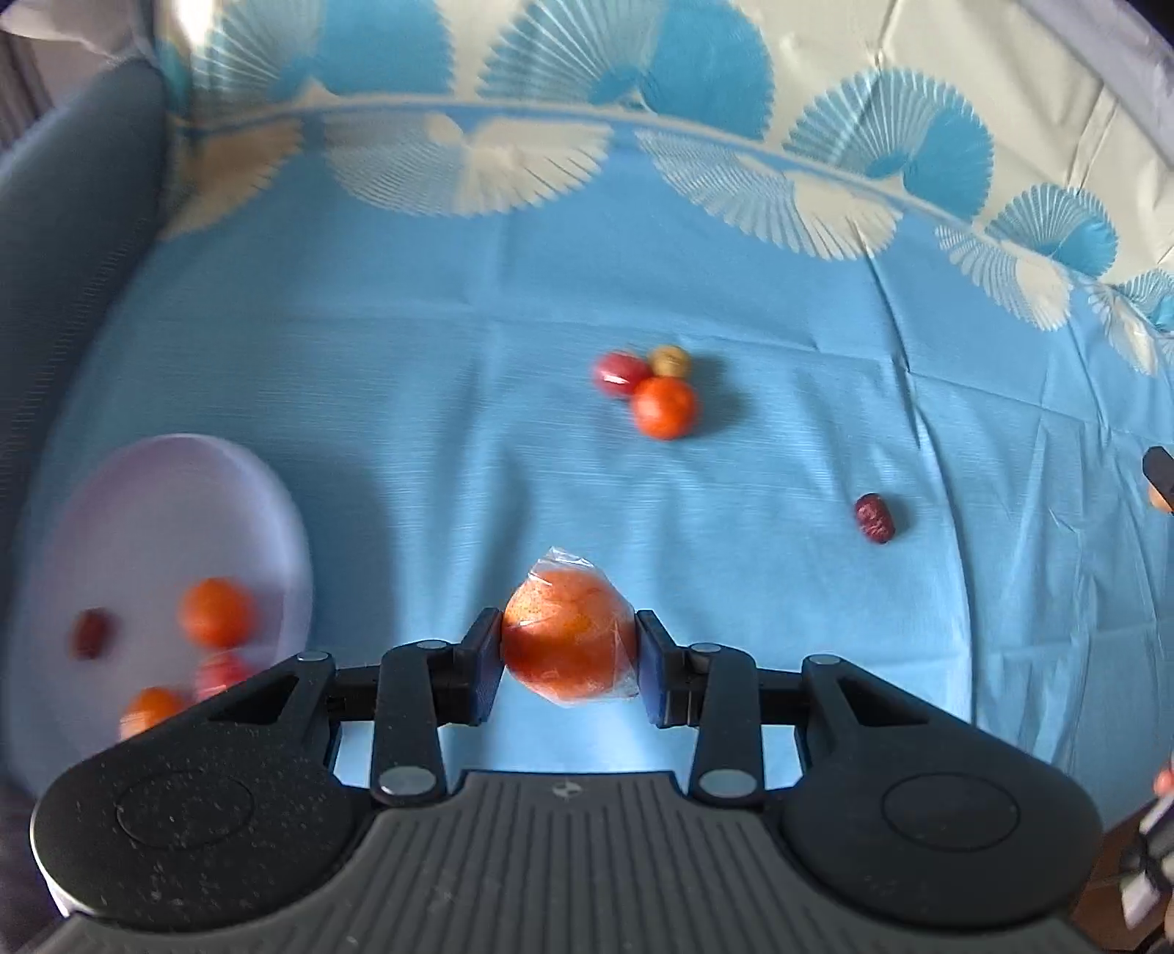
1. Estimate the distance that separates the red fruit at x=618, y=373 and the lone dark red date at x=875, y=518. In cm, please. Answer in JSON.
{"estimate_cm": 17.5}
2. Estimate the distance that separates the yellowish fruit at x=672, y=362 and the white plate at x=184, y=507. In cm, please. Answer in JSON.
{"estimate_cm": 29.9}
3. Teleop here, how wide is the red fruit at x=618, y=373 so I can set the jaws, in cm? Answer in JSON.
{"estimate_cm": 2.8}
4. What's the depth of the blue tablecloth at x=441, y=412 in this frame, in cm? Answer in JSON.
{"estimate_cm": 30.9}
